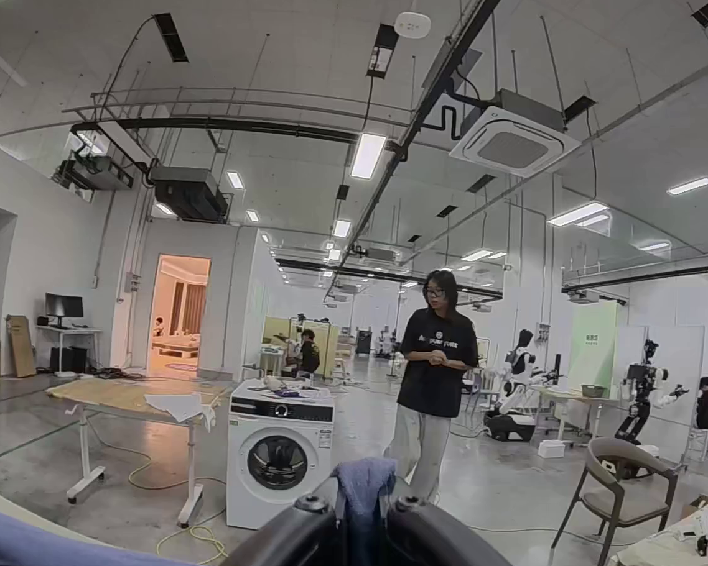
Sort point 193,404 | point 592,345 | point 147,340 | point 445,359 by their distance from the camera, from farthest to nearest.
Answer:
point 147,340, point 592,345, point 445,359, point 193,404

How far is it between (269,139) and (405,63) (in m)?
3.732

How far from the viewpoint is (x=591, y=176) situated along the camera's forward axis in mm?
6618

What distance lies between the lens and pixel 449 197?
9.199 m

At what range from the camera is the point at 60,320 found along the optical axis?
4.478 meters

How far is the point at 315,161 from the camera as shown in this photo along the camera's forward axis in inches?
321.74

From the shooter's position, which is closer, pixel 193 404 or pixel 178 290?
pixel 193 404

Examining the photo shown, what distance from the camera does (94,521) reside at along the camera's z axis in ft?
4.436

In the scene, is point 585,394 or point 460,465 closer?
point 460,465

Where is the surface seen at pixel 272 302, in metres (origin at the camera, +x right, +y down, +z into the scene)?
(-1.971, 0.444, 8.437)

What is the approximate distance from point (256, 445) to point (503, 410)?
3761 mm

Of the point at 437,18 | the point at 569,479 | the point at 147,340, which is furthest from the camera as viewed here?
the point at 147,340

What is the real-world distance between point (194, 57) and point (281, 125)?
2.475m

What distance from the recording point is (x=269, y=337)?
7.589 m

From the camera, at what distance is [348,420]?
4.870 m

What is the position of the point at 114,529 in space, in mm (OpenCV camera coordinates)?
(-1387, 1315, 1350)

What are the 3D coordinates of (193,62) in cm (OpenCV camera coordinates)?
(-269.6, -378.6, 490.3)

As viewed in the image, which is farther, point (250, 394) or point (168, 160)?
point (168, 160)

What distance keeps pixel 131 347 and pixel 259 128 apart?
4976 millimetres

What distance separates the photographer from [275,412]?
1.823 meters

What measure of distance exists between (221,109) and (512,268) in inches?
263.97

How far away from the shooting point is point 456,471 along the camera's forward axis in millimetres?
3083

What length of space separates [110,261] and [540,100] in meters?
8.002
